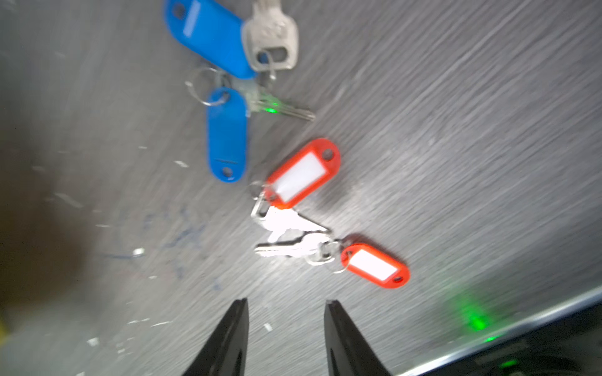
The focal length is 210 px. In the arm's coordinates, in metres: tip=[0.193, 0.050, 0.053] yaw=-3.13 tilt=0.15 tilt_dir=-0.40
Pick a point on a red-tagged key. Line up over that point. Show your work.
Red-tagged key: at (312, 166)
Going straight down, the gripper lands at: (302, 241)
Offset right in the image ≈ 0.005 m
Offset up in the image ≈ 0.049 m
Image right, in the arm's axes = (cos(yaw), sin(yaw)) = (cos(-3.13), sin(-3.13)) = (-1.000, -0.012)
Image up, in the arm's axes = (-sin(yaw), cos(yaw)) = (0.012, -1.000)
Move = offset right × image right + offset up × image up = 0.005 × (-1.000, -0.012) + 0.049 × (0.012, -1.000) = (-0.004, -0.049) m
New position = tip + move = (0.193, 0.050) + (-0.004, -0.049) = (0.189, 0.001) m
Length of the move = √((-0.004)² + (-0.049)²) = 0.049 m
Lined up before moving (within 0.02 m)? 0.049 ≥ 0.02, so no
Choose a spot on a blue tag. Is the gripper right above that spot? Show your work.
Blue tag: at (226, 116)
Going straight down, the gripper lands at: (302, 241)
Offset right in the image ≈ -0.042 m
Offset up in the image ≈ 0.073 m
Image right, in the arm's axes = (cos(yaw), sin(yaw)) = (cos(-3.13), sin(-3.13)) = (-1.000, -0.012)
Image up, in the arm's axes = (-sin(yaw), cos(yaw)) = (0.012, -1.000)
Move = offset right × image right + offset up × image up = -0.042 × (-1.000, -0.012) + 0.073 × (0.012, -1.000) = (0.043, -0.072) m
New position = tip + move = (0.193, 0.050) + (0.043, -0.072) = (0.236, -0.022) m
Length of the move = √(0.043² + (-0.072)²) = 0.084 m
Lined up (within 0.02 m)? 0.084 ≥ 0.02, so no
